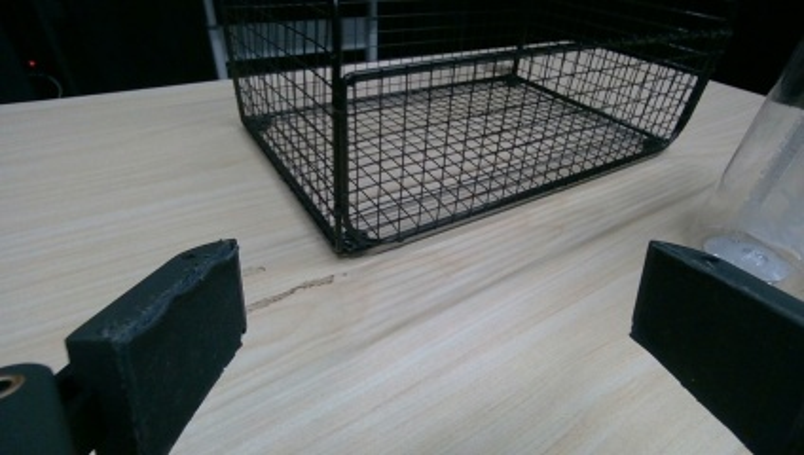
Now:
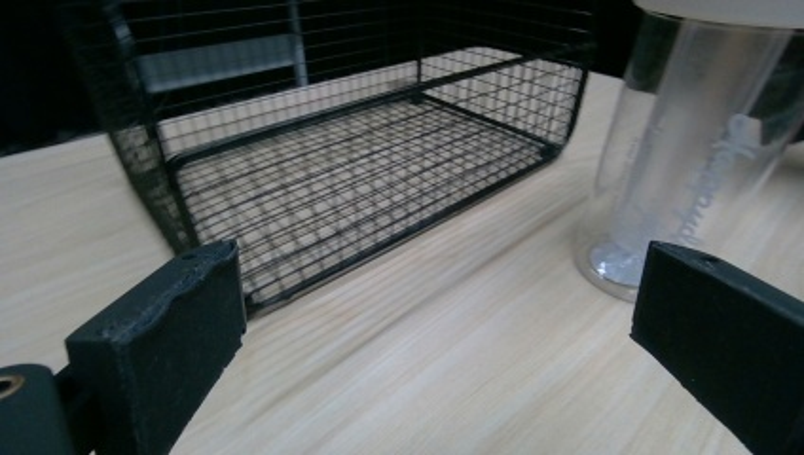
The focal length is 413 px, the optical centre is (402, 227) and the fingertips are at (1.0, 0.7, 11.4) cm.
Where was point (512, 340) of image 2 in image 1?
[626, 311]
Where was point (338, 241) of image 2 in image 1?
[447, 197]
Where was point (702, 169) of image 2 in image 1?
out of view
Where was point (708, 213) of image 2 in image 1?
out of view
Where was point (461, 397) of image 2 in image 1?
[577, 354]
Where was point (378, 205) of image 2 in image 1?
[482, 170]
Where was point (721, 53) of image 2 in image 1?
out of view
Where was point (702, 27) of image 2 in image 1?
out of view
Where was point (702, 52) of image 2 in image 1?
out of view
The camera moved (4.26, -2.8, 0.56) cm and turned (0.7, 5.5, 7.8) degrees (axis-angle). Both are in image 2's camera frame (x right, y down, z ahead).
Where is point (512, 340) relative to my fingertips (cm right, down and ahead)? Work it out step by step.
In image 1: (626, 311)
Lens distortion: small
Without the rotation = (626, 311) rotated by (-0.7, -5.5, -7.8) degrees = (587, 285)
Disparity in x = 587 − 512 = 75 px
Pixels from centre = 587 − 402 = 185 px
Depth = (focal length × move right − pixels from centre × move ahead) / disparity = (413 × 4.26 − 185 × 0.56) / 75 = (1759.38 − 103.6) / 75 = 1655.78 / 75 = 22.1 cm
Right of the camera = (x − centre x) × depth / focal length = (512 − 402) × 22.1 / 413 = 5.9 cm
Down from the camera = (y − centre y) × depth / focal length = (340 − 227) × 22.1 / 413 = 6.0 cm
From the fingertips = (right, down, depth) − fingertips = (5.9, 6.0, 22.1) − (1.0, 0.7, 11.4) = (4.9, 5.3, 10.7) cm
Would the fingertips close on that exact spot? no
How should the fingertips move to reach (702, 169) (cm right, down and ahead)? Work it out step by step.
In image 1: out of view, so can't triangulate
Depth by eye ≈ 18.4 cm
Right of the camera = (x − centre x) × depth / focal length = (702 − 402) × 18.4 / 413 = 13.4 cm
Down from the camera = (y − centre y) × depth / focal length = (169 − 227) × 18.4 / 413 = -2.6 cm
From the fingertips = (right, down, depth) − fingertips = (13.4, -2.6, 18.4) − (1.0, 0.7, 11.4) = (12.4, -3.3, 7.0) cm
Would the fingertips close on that exact spot? no
